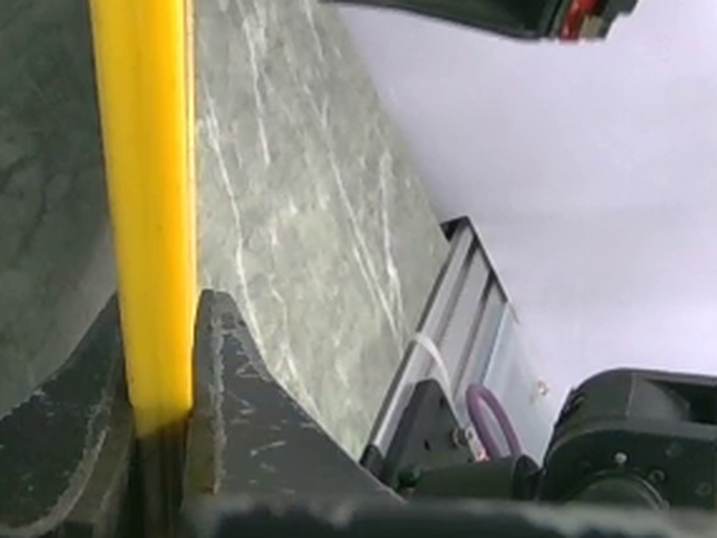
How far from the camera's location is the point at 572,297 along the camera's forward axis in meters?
0.745

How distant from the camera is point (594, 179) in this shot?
2.276 ft

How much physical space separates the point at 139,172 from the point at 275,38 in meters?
0.469

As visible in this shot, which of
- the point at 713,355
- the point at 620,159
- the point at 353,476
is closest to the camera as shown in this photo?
the point at 353,476

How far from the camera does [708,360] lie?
29.32 inches

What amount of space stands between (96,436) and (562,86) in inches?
24.13

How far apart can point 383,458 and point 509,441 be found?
181 mm

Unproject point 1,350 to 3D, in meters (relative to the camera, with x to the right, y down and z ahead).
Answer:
(-0.107, 0.025, 0.288)

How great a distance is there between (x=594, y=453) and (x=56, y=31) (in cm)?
27.0

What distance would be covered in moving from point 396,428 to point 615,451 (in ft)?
0.446

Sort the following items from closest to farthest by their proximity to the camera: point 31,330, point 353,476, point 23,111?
1. point 353,476
2. point 31,330
3. point 23,111

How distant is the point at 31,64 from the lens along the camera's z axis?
0.336 m

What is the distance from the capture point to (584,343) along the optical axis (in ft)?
2.496

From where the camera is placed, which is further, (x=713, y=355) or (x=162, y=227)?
(x=713, y=355)

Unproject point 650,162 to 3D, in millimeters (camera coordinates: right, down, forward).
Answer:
(191, -72, 679)

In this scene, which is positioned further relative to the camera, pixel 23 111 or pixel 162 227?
pixel 23 111

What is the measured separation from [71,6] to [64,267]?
113 millimetres

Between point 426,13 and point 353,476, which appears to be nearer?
point 353,476

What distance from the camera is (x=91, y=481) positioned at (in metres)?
0.077

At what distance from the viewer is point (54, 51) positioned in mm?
351

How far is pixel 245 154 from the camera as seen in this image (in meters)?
0.462

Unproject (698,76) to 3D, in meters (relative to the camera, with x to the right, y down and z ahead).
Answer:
(0.212, -0.122, 0.644)

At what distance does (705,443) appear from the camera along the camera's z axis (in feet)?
1.332
